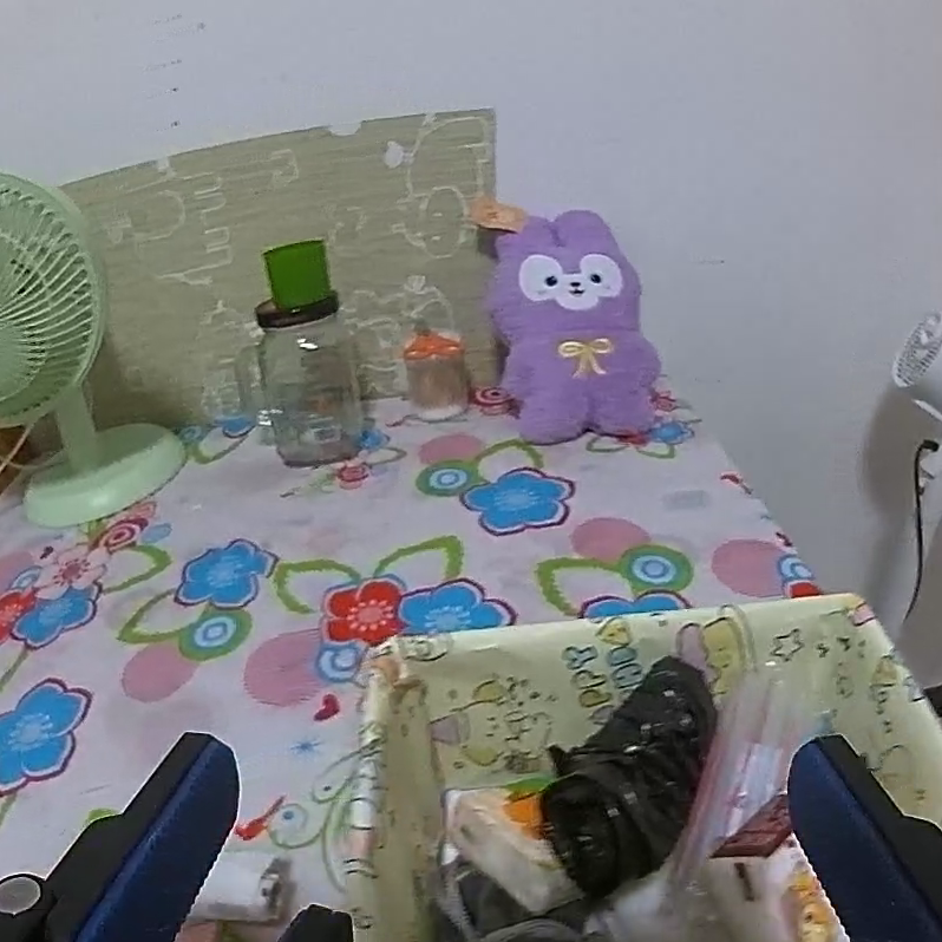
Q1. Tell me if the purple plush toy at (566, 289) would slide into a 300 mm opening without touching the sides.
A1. Yes

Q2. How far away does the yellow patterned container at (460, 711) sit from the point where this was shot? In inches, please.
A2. 11 in

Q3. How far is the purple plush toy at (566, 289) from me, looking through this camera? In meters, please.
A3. 0.60 m

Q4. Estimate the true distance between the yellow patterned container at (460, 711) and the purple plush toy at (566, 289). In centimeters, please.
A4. 43 cm

